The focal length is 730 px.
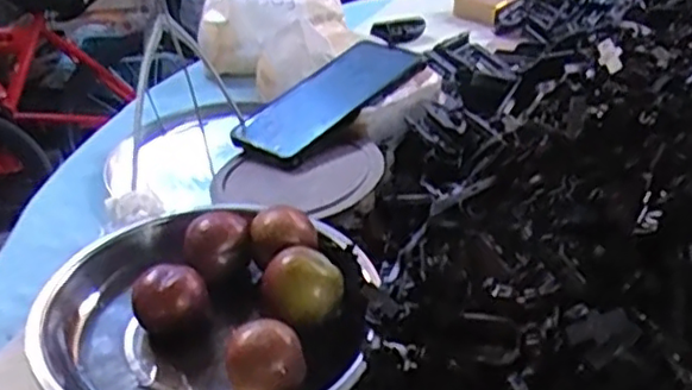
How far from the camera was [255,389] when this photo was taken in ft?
1.196

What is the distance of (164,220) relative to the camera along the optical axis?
485 mm

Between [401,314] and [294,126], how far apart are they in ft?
0.809

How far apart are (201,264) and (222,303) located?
0.029m

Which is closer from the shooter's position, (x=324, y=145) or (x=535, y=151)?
(x=535, y=151)

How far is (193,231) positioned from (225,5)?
0.367 m

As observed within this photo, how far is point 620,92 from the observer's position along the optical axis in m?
0.407

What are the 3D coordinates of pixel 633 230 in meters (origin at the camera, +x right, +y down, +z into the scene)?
(0.138, 0.017, 0.349)

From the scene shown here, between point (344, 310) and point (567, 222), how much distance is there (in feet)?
0.434

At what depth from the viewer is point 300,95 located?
639 mm

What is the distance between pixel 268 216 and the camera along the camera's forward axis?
0.463 metres

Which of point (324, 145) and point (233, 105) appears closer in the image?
point (324, 145)

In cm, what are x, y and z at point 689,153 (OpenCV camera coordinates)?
(16.8, -2.0, 35.5)

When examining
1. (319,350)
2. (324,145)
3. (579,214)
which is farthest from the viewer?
(324,145)

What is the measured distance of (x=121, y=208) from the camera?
1.610ft

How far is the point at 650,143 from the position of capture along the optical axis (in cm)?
36.2

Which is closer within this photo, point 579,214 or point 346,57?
point 579,214

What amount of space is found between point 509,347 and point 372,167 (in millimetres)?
233

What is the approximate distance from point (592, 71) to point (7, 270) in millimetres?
393

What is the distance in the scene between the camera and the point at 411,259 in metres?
0.445

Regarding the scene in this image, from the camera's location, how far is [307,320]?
1.354 ft

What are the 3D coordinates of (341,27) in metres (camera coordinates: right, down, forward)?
(-0.004, -0.166, 0.723)

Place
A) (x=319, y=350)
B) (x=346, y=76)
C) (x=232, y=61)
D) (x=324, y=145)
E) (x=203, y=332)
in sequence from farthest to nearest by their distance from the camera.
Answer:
(x=232, y=61), (x=346, y=76), (x=324, y=145), (x=203, y=332), (x=319, y=350)
